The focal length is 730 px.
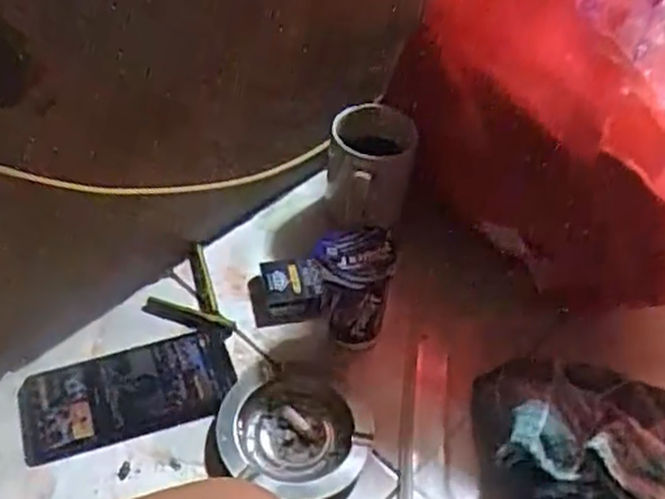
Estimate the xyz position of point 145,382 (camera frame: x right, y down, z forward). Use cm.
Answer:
(-15.3, 10.8, 59.1)

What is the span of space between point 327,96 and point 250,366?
23.9 cm

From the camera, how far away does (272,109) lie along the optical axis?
2.040ft

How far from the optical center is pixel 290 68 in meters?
0.54

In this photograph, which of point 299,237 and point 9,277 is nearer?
point 9,277

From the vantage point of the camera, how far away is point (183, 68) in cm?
44.5

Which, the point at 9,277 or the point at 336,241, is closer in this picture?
the point at 9,277

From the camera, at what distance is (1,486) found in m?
0.53

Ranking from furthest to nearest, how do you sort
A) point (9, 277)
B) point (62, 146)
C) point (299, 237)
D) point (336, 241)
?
point (299, 237)
point (336, 241)
point (9, 277)
point (62, 146)

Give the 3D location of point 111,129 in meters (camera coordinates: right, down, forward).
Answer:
(-0.150, -0.081, 0.490)

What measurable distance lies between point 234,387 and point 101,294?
0.15 metres

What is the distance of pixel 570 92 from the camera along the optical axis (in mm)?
633

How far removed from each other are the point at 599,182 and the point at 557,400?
21.6 cm

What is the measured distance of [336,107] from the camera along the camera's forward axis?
2.135ft

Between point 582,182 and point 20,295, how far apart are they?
1.626 ft

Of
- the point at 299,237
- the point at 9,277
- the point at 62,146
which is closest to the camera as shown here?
the point at 62,146

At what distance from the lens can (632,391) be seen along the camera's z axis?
1.967 ft

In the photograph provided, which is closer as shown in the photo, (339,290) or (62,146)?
(62,146)

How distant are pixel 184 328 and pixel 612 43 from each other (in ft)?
1.35

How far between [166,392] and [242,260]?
155 mm

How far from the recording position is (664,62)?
57.7cm

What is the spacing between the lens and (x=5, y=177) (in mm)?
471

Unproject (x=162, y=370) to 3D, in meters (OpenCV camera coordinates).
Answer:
(-0.141, 0.100, 0.601)
